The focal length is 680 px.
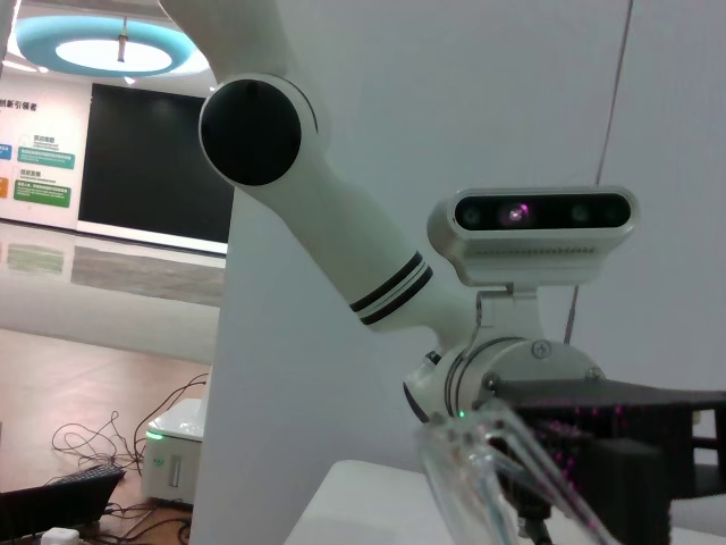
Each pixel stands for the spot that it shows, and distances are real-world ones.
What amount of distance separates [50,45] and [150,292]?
4.059ft

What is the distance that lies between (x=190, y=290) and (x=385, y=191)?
294.7cm

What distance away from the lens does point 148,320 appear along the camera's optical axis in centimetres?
322.9

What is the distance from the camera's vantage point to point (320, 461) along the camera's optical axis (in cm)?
77.1

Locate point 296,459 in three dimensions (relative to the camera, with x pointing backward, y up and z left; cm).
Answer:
(-77.5, -20.8, 8.3)

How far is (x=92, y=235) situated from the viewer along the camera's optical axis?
365.5cm

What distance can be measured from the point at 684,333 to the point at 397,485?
13.01 inches

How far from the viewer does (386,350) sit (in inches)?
29.42

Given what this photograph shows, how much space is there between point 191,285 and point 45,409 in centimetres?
132.7

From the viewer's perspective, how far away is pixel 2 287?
10.702ft

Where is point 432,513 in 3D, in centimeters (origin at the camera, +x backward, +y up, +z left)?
(-65.5, -22.6, -5.9)

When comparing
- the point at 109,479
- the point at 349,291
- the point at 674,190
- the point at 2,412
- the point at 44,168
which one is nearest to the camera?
the point at 349,291

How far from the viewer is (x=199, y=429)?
184.8 centimetres

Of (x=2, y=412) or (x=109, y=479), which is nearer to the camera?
(x=109, y=479)

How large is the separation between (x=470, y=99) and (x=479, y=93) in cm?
1.1

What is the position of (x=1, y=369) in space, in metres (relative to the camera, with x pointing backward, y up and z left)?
(-2.557, -0.350, 1.359)

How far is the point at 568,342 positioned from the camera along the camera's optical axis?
721 millimetres

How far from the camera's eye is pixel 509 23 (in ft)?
2.289

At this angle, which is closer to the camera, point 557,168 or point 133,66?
point 557,168

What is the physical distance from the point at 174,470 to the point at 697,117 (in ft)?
5.128

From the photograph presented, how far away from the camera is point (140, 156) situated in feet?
11.725

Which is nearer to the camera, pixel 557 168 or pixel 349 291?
pixel 349 291

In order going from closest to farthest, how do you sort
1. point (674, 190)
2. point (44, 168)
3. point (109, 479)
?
point (674, 190), point (109, 479), point (44, 168)
